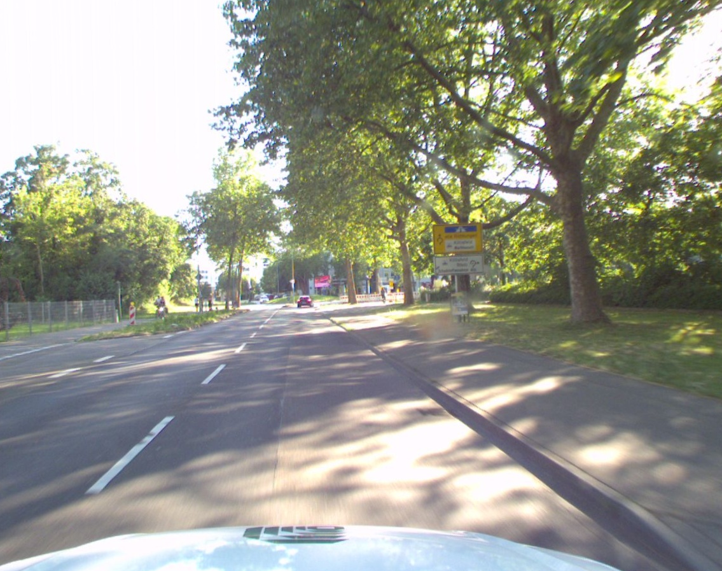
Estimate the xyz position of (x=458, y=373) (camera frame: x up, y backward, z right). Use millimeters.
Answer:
(-1532, -11194, 1631)

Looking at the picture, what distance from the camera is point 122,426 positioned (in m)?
6.84

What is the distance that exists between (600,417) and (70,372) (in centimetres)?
1091

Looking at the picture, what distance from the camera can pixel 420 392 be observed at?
32.0ft

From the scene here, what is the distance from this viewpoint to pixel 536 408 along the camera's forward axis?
25.0ft

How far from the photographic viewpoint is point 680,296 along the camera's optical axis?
27678mm

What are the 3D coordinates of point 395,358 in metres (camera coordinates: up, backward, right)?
(-1.63, -14.22, 0.66)

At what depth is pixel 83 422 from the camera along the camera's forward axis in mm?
7145

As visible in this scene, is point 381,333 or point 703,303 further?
point 703,303

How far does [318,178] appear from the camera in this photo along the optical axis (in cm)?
3138

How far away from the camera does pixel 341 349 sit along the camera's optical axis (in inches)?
684

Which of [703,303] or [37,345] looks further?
[703,303]

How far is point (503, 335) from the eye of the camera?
18.1 metres

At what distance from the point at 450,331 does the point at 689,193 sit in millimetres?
17899

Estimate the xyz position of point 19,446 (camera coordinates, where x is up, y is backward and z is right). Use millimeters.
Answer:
(-1639, -5951, -3546)

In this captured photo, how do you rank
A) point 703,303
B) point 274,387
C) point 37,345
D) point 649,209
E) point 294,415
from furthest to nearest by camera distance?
point 649,209
point 703,303
point 37,345
point 274,387
point 294,415

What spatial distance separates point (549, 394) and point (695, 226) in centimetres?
2840

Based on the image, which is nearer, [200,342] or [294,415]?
[294,415]

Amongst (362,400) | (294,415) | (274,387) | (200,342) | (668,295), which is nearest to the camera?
(294,415)

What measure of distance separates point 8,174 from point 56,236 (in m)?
10.5

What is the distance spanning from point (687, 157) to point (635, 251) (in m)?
7.58

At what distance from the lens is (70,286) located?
52287 millimetres

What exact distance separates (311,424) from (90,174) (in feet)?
218
